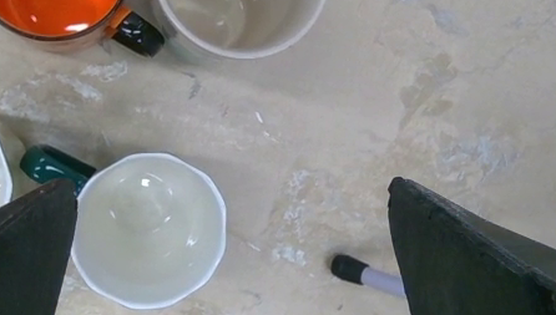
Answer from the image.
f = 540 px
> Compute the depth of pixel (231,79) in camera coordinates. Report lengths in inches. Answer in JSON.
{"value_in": 16.0}
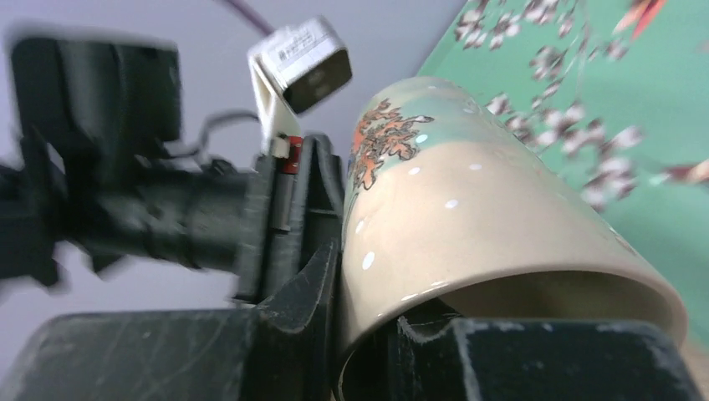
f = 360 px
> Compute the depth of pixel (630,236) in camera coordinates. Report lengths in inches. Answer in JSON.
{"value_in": 10.5}
